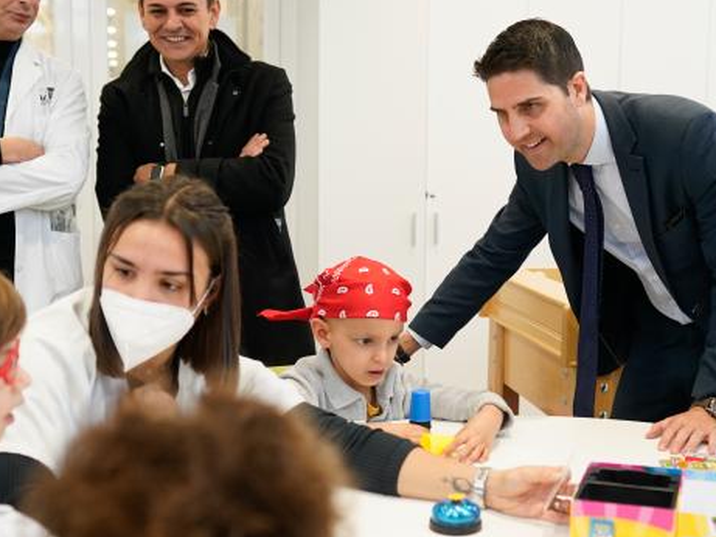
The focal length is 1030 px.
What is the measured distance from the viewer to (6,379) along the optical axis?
1.25 m

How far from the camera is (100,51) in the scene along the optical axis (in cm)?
433

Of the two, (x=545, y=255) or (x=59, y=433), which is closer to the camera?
(x=59, y=433)

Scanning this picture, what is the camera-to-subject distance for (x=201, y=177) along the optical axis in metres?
2.66

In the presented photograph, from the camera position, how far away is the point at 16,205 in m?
2.65

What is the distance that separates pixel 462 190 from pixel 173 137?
1956mm

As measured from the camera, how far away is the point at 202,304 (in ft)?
5.49

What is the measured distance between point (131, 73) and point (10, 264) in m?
0.61

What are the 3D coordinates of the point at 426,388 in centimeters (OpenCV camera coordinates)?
(14, 25, 211)

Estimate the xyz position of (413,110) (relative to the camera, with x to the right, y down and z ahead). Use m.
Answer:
(0.24, -0.67, 4.43)

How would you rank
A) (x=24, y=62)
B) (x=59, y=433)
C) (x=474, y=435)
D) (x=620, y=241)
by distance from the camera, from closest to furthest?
(x=59, y=433) < (x=474, y=435) < (x=620, y=241) < (x=24, y=62)

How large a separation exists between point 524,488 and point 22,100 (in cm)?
184

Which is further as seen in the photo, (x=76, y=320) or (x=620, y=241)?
(x=620, y=241)

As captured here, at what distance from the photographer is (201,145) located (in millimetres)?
2824

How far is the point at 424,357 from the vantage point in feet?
14.9

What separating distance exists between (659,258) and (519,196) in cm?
39

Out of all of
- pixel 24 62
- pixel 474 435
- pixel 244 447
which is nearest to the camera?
pixel 244 447

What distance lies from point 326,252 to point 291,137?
1.56 metres

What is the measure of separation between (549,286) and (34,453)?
2.19 m

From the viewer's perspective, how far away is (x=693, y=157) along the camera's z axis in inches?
83.0

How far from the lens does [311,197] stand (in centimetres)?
441

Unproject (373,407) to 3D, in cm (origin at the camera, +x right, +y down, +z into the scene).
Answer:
(3, 30, 220)

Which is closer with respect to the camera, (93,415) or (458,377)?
(93,415)
